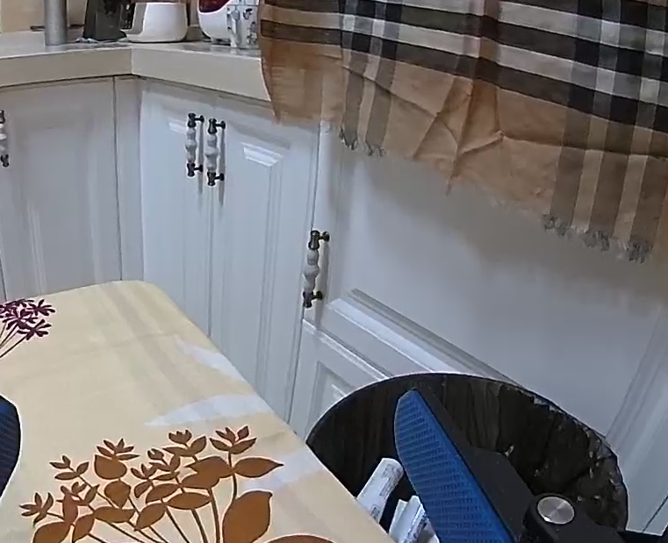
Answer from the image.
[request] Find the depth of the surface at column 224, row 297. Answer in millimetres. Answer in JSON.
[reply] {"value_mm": 1003}
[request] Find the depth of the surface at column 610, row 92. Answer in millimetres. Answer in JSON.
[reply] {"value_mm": 384}
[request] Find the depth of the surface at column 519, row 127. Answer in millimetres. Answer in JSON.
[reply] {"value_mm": 456}
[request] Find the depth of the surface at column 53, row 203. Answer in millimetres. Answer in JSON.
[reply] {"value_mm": 1050}
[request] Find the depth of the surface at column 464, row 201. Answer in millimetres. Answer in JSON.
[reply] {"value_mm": 581}
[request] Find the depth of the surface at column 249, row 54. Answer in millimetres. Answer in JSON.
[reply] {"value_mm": 803}
